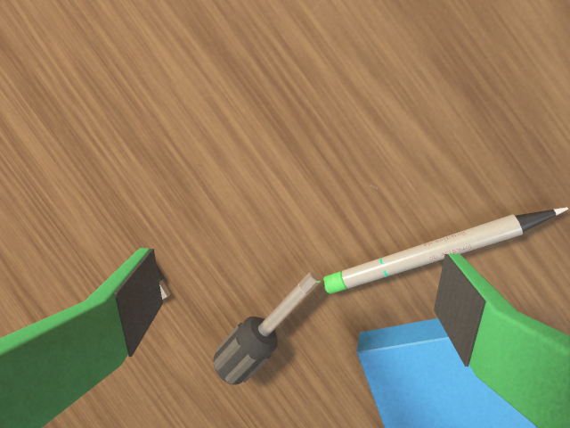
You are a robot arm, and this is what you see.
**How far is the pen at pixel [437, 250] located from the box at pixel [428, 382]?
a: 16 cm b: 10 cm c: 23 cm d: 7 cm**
d

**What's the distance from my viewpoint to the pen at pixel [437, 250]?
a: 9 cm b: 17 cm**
b

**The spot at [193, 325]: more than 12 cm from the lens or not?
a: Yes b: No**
a

